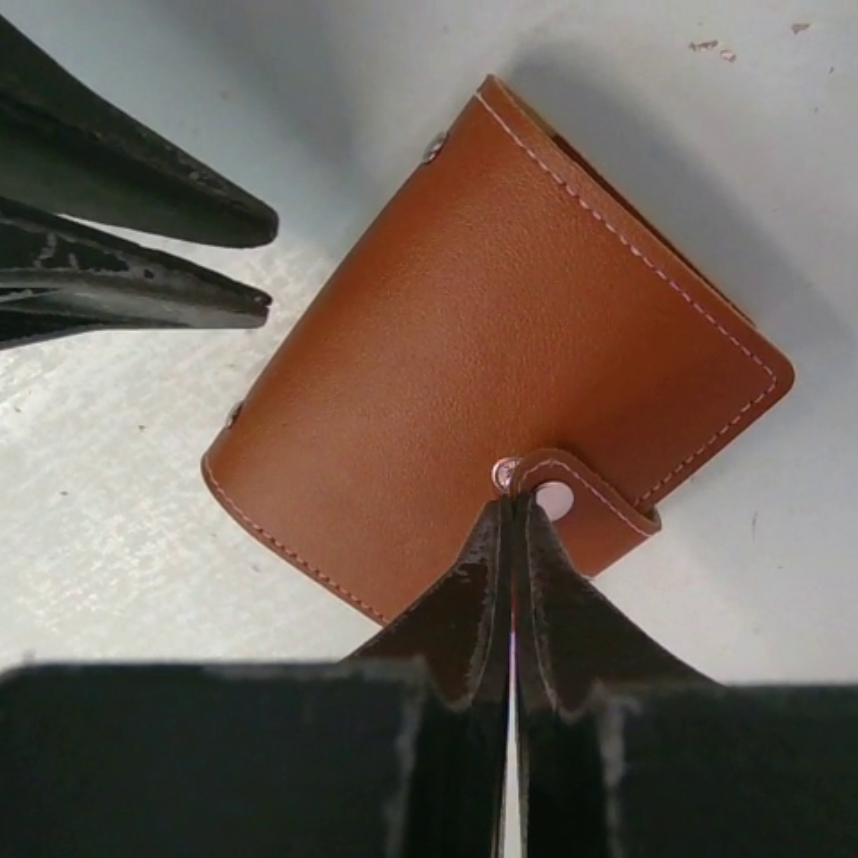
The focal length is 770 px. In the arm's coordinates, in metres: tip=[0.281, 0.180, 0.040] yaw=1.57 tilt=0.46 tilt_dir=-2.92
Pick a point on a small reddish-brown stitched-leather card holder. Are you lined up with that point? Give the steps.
Small reddish-brown stitched-leather card holder: at (517, 338)
Spot straight below the gripper: (527, 446)
Gap right in the image ≈ 0.000 m
Gap up in the image ≈ 0.034 m
Image right, in the arm's axes = (cos(yaw), sin(yaw)) = (cos(1.57), sin(1.57)) = (0.001, 1.000)
Image up, in the arm's axes = (-sin(yaw), cos(yaw)) = (-1.000, 0.001)
Move = gap right × image right + gap up × image up = 0.000 × (0.001, 1.000) + 0.034 × (-1.000, 0.001) = (-0.034, 0.000) m
Target = tip + move = (0.281, 0.180) + (-0.034, 0.000) = (0.247, 0.180) m
Length of the move = √((-0.034)² + 0.000²) = 0.034 m
Lined up (within 0.02 m)? 0.034 ≥ 0.02, so no
